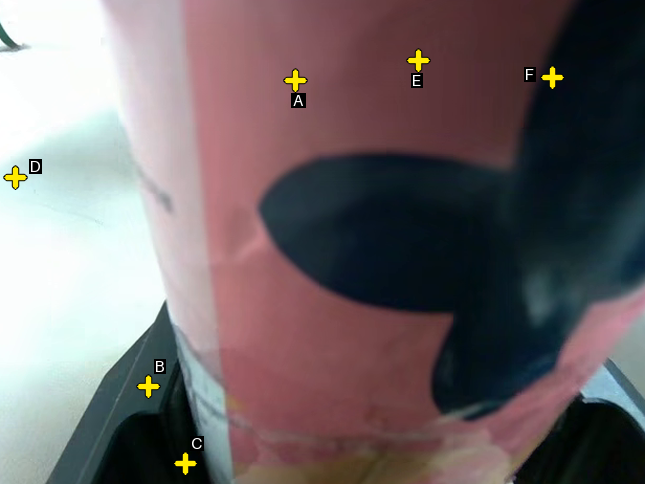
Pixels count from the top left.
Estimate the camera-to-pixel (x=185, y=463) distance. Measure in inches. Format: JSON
{"value_in": 2.6}
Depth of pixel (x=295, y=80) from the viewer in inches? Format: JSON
{"value_in": 1.7}
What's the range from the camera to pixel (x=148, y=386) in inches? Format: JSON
{"value_in": 2.4}
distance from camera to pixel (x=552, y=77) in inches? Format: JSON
{"value_in": 1.6}
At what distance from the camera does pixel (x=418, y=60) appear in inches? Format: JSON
{"value_in": 1.6}
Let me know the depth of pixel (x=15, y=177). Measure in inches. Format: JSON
{"value_in": 6.3}
